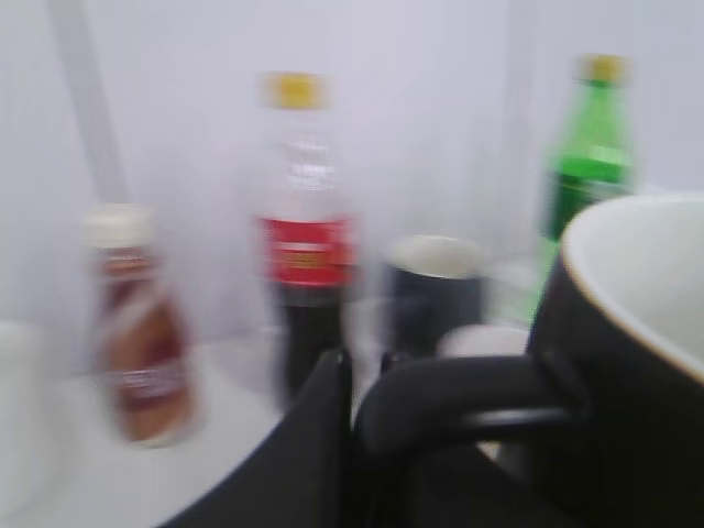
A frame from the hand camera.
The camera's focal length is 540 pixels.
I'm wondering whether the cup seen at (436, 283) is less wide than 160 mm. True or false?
true
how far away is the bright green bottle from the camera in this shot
430 mm
